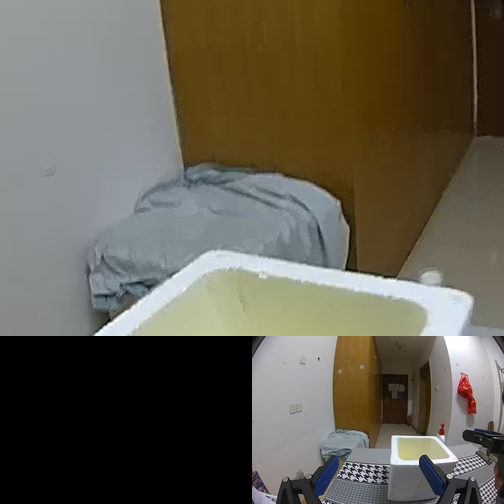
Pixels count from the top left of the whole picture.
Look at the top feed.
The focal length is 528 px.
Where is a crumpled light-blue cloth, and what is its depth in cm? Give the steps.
Position in the image: (218, 222)
Edge pixels: (86, 256), (340, 201)
Span in the image = √((340 - 86)² + (256 - 201)²) = 260 px
Real span ≈ 71.6 cm
Distance from the camera = focal length × real span / span in the image = 528 × 71.6 / 260 = 145.4 cm
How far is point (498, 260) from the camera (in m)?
2.083
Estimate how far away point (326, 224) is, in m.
1.442
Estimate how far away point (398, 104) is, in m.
1.861
